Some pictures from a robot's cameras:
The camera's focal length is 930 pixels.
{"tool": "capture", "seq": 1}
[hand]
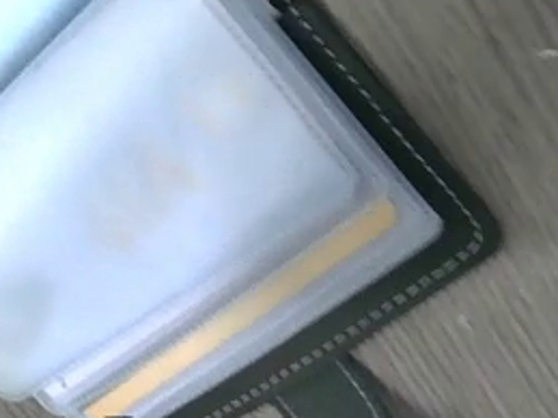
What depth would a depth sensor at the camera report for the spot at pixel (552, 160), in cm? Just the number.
16.7
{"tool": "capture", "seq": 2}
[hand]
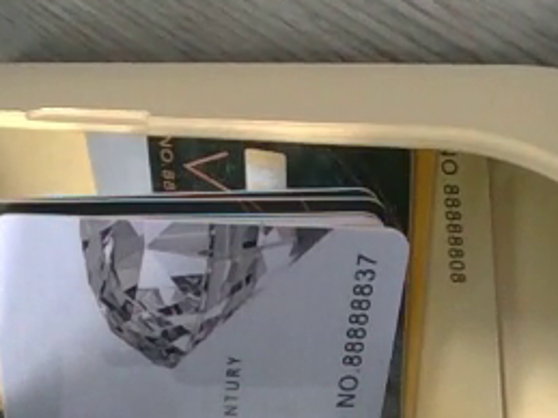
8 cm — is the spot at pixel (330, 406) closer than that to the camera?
no
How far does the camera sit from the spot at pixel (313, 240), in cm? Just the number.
11.8
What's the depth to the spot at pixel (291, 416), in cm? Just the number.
13.0
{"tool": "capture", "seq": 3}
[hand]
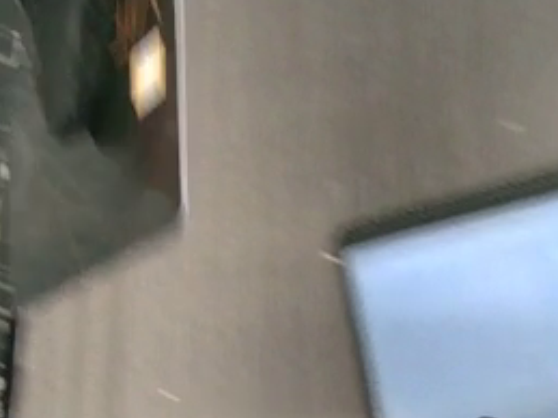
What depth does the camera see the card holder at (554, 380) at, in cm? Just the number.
27.0
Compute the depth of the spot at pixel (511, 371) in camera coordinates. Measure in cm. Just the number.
27.4
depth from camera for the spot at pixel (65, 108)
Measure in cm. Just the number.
16.1
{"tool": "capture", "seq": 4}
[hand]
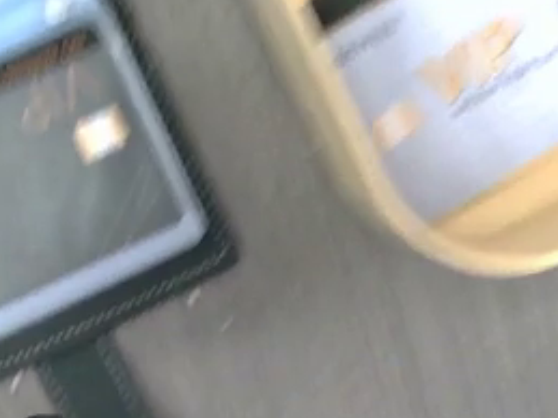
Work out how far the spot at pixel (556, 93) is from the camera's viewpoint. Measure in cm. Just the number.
24.8
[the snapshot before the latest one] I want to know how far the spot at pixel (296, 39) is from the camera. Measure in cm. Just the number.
34.8
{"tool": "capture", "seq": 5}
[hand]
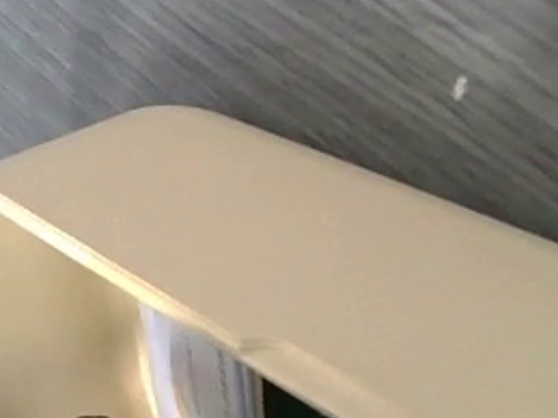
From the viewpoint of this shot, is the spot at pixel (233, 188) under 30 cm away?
yes
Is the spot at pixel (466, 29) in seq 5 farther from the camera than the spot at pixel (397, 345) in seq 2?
no
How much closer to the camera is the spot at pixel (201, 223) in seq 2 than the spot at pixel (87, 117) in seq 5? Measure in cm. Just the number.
6.1
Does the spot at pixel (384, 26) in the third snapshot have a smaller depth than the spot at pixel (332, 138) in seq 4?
no
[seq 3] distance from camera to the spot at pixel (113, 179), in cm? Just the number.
16.0
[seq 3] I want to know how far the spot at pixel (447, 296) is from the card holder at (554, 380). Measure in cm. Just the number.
4.0
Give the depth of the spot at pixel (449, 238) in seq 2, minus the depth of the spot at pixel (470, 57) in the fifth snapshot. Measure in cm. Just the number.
4.8
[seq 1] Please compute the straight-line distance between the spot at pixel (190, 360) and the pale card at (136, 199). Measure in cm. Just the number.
3.7
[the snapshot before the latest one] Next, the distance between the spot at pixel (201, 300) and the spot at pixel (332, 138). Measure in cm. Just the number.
5.5
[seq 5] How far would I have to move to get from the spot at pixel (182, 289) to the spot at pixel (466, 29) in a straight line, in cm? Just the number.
4.4
